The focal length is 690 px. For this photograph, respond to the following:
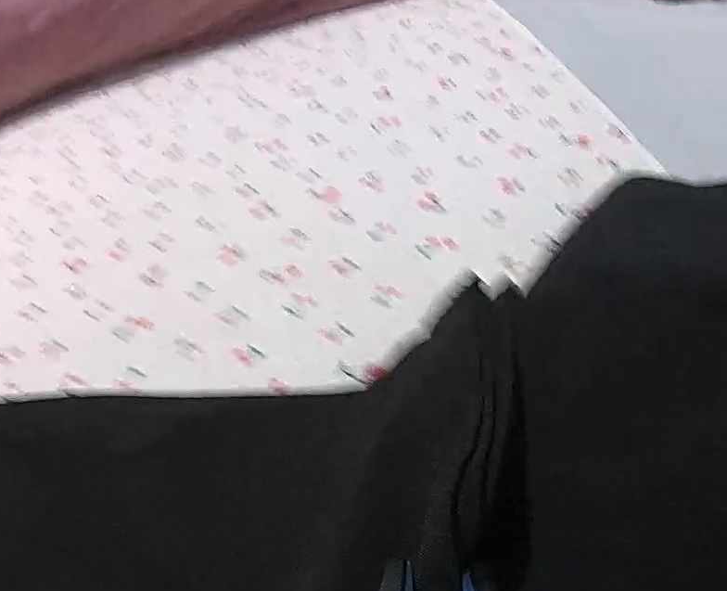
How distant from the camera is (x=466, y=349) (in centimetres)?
18.2

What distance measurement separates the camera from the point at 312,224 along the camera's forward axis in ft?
1.19

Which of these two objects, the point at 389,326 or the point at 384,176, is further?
the point at 384,176

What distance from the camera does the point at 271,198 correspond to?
0.39m

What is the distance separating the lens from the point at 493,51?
0.51 m

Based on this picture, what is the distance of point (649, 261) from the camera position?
180mm

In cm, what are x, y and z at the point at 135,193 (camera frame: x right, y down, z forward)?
(-14.8, -6.9, 42.9)

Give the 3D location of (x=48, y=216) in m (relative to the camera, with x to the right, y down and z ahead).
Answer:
(-0.214, -0.060, 0.435)

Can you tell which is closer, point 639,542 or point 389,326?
point 639,542

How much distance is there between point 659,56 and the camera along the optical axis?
48.0 cm

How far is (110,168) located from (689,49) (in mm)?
449

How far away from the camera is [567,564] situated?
0.458 feet

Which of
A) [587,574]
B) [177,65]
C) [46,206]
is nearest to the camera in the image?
[587,574]

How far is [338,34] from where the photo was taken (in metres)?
0.60

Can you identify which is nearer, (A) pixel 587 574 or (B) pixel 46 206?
(A) pixel 587 574

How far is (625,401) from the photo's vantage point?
0.524 feet

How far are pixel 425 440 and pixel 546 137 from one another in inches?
11.01

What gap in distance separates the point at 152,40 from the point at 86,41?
0.07 metres

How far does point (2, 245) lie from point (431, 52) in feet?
1.13

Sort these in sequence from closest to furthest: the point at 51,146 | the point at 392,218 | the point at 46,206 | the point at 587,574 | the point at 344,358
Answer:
1. the point at 587,574
2. the point at 344,358
3. the point at 392,218
4. the point at 46,206
5. the point at 51,146

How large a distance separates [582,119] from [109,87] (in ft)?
1.45

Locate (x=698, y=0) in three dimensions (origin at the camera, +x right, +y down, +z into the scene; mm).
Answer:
(316, -306, 581)

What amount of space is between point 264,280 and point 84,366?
96 millimetres
